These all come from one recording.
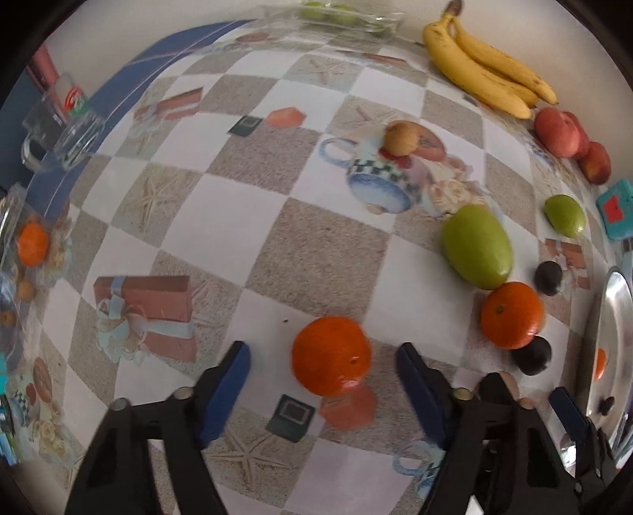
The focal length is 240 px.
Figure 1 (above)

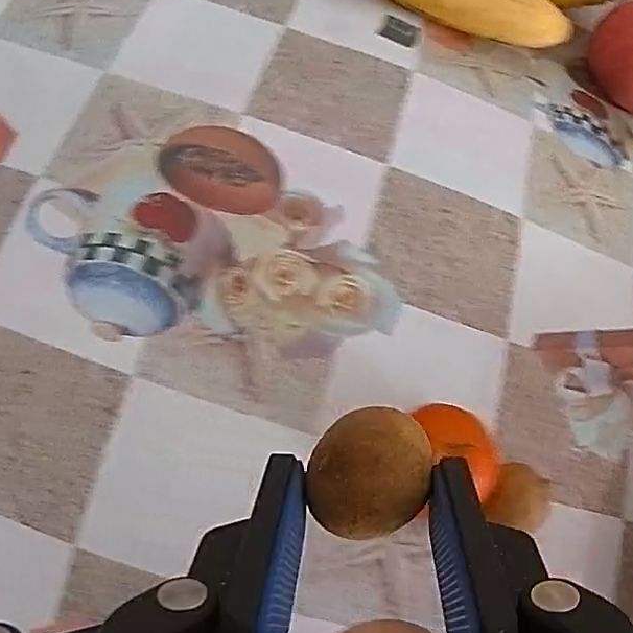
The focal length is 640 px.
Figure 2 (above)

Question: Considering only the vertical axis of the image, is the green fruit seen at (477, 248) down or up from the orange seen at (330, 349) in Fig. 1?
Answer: Up

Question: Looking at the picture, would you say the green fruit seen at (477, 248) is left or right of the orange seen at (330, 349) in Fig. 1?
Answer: Right

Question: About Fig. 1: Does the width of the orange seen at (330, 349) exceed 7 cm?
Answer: No

